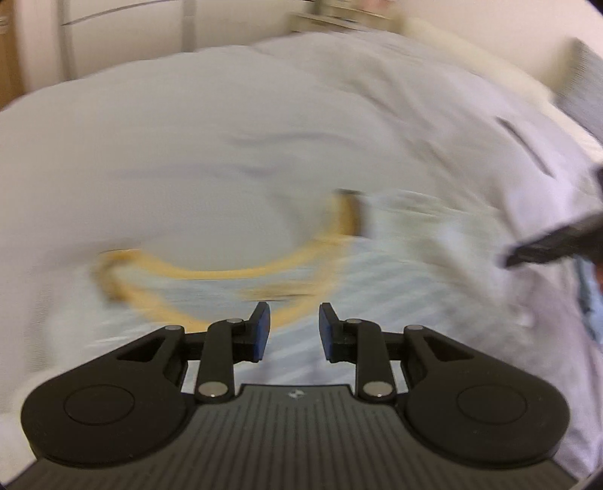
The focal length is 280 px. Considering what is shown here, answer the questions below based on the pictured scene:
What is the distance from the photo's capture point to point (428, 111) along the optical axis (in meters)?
0.452

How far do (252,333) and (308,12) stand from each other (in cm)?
207.8

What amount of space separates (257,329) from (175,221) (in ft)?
0.623

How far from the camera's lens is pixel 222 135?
0.360 meters

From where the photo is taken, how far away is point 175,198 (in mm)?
270

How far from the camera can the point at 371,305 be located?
0.228 m

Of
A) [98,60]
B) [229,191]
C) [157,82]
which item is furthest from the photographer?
[98,60]

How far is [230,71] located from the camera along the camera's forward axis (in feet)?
1.810

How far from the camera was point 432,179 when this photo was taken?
1.198ft

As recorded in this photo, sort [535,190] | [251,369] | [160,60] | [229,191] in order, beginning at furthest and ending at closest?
[160,60]
[535,190]
[229,191]
[251,369]

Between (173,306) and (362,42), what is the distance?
2.927ft

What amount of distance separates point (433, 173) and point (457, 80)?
1.137 ft

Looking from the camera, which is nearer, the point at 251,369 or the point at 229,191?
the point at 251,369

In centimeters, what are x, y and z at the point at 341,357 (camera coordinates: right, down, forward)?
(1.6, 4.1, 9.4)

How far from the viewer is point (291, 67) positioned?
606 millimetres

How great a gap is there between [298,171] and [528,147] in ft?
1.637

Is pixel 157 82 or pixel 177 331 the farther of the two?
pixel 157 82

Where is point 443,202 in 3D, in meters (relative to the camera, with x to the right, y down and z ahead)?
(0.190, -0.052, 0.327)

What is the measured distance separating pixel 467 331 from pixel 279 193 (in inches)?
9.51

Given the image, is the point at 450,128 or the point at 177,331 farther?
the point at 450,128

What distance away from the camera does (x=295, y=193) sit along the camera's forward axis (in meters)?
0.307

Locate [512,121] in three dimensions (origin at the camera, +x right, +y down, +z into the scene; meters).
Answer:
(0.519, -0.290, 0.477)

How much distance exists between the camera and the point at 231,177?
1.002 feet
